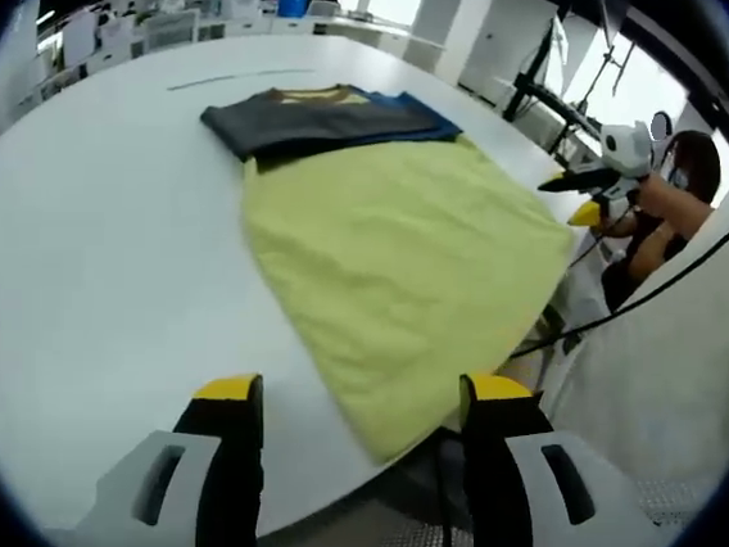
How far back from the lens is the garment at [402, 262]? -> ~199 mm.
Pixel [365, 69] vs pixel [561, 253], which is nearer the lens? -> Pixel [561, 253].
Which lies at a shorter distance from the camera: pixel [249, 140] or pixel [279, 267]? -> Pixel [279, 267].
